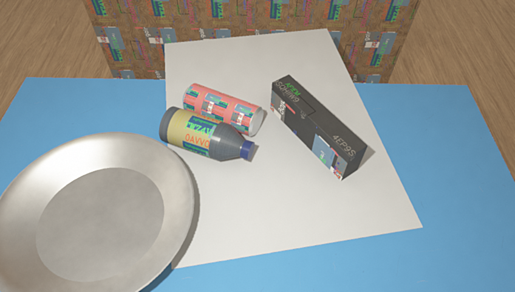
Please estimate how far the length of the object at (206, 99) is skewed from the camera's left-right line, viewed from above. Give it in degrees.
26

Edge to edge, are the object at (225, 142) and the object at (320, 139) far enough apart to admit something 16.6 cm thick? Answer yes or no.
no

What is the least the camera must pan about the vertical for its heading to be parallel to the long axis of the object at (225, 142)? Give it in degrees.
69

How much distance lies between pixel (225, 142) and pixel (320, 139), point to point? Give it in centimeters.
14.7

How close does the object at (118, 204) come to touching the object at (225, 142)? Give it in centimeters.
1.2

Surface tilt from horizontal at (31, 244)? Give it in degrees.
27

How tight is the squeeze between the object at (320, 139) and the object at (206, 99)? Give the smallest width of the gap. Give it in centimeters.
2.9

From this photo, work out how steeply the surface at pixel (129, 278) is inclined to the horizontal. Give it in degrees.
30

